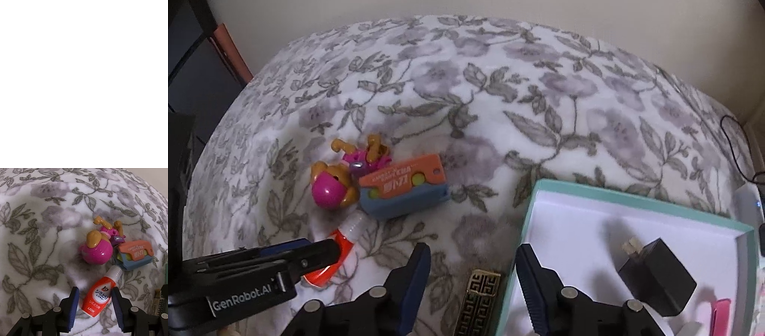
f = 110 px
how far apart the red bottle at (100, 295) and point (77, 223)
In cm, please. 10.7
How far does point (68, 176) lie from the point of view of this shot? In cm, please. 19.0
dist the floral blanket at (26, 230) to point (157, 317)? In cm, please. 18.2
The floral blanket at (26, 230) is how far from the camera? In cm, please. 13.4
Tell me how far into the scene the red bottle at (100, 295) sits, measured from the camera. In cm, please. 10.7
